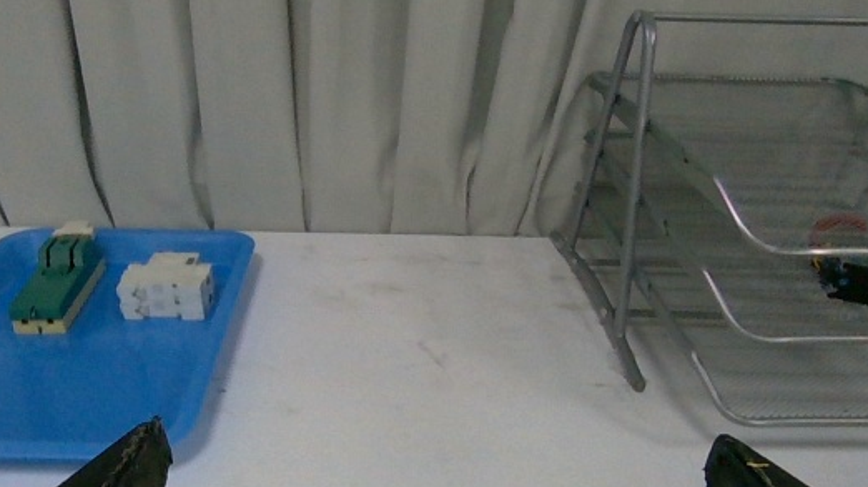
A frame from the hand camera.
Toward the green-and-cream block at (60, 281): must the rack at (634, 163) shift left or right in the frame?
Left.
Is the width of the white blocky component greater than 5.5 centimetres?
Yes.
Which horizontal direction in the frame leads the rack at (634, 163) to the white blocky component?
Left.
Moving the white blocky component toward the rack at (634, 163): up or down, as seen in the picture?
Up.
